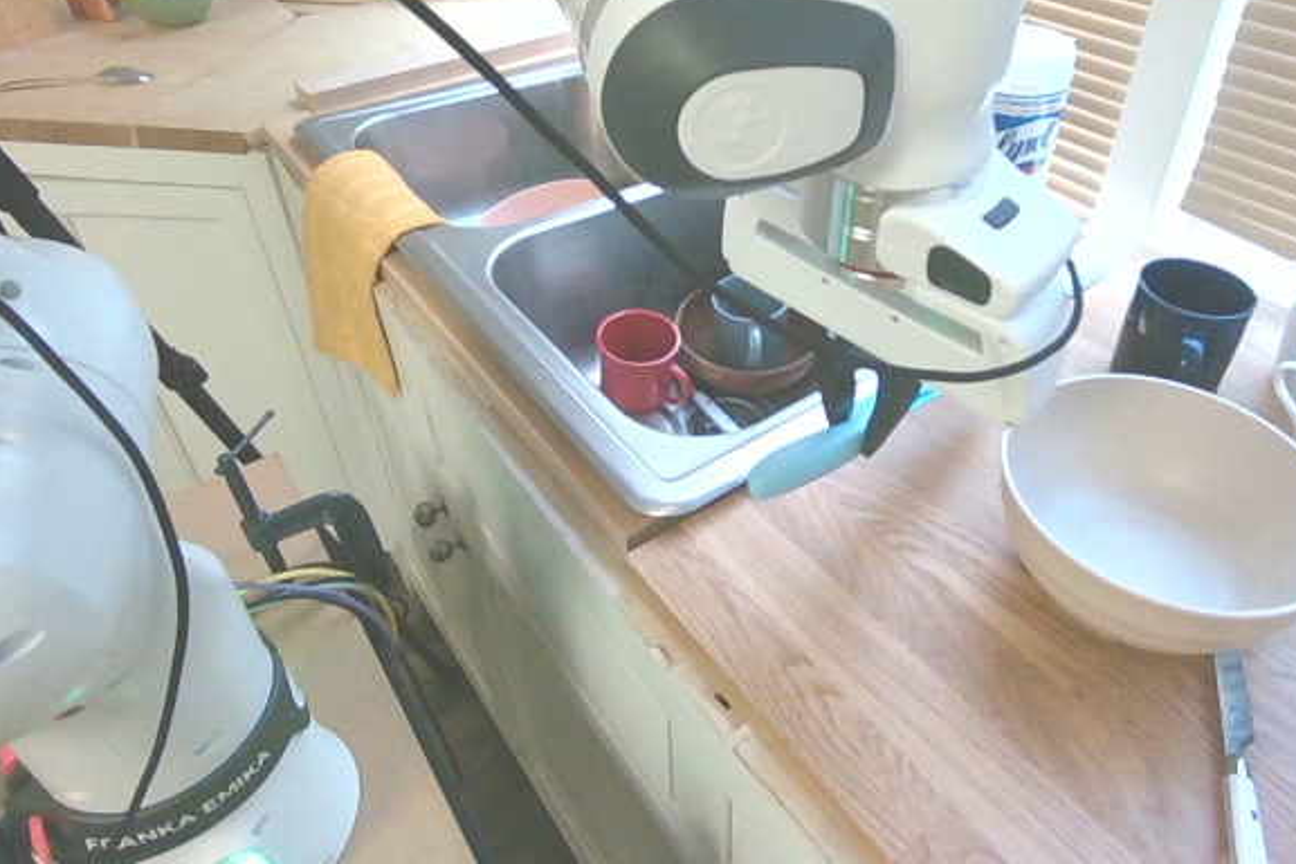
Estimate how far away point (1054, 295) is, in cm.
40.2
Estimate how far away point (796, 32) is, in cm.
30.4
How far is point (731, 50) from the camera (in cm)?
30.0
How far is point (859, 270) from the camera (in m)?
0.429
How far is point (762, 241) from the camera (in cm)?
49.3
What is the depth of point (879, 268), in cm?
40.8
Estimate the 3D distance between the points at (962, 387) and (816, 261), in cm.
10.0
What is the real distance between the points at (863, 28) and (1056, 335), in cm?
17.7
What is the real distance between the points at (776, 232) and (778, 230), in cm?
0.3
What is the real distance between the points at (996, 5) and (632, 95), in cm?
14.0
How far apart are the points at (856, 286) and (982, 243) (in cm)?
8.9
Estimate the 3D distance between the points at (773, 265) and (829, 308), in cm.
4.1
